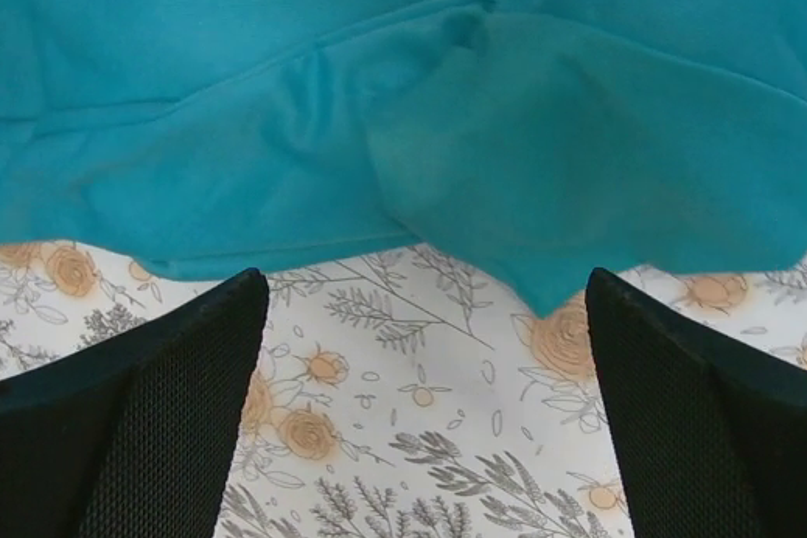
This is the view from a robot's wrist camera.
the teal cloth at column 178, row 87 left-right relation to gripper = left
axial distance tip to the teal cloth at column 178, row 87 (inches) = 3.9
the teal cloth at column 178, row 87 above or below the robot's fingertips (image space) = above
